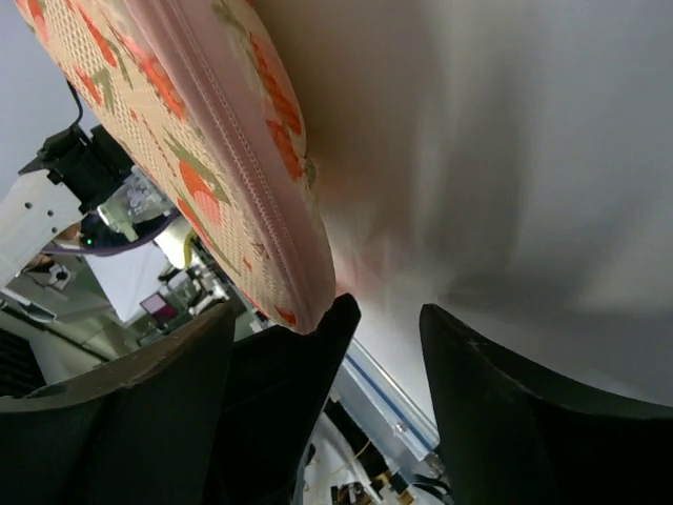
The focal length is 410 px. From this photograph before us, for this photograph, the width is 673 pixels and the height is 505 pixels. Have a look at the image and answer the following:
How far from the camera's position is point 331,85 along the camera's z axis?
0.114 m

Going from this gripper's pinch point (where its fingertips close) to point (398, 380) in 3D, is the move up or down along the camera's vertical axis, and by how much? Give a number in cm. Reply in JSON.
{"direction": "down", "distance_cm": 6.9}

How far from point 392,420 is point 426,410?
0.348ft

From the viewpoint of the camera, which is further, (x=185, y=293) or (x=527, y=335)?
(x=185, y=293)

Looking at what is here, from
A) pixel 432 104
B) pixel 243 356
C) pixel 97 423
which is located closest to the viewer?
pixel 97 423

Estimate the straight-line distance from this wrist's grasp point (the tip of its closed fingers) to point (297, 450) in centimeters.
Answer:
6.1

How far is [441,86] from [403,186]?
0.040 meters

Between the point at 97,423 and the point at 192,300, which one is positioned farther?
the point at 192,300

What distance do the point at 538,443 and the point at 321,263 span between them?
2.64 inches

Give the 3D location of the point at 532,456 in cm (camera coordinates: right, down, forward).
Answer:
(3.3, 3.3, 6.8)

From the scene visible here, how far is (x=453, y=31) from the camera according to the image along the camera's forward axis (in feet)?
0.229

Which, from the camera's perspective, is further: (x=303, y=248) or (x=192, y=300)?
(x=192, y=300)

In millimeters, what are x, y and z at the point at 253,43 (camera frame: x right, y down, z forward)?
(-19, -49, 94)

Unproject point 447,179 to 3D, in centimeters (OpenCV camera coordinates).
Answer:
(2.6, -1.8, 9.8)

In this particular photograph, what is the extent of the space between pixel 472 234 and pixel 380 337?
6.52 inches

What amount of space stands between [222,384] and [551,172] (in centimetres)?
11.1

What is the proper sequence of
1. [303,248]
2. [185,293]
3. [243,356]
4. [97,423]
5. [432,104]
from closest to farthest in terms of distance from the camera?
[97,423]
[432,104]
[303,248]
[243,356]
[185,293]

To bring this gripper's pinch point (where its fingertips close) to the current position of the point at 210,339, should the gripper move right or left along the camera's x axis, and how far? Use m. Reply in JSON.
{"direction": "left", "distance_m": 0.033}

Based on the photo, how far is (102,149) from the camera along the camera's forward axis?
0.500 meters

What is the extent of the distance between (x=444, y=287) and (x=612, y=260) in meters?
0.068

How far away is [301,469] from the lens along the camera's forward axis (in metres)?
0.164

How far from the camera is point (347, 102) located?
113mm

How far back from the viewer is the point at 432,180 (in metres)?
0.104

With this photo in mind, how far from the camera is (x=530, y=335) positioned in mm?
112

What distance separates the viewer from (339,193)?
162 mm

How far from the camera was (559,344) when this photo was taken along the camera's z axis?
10.3 cm

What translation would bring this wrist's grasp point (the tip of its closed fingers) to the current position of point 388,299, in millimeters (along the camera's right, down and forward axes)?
(29, 0, 48)
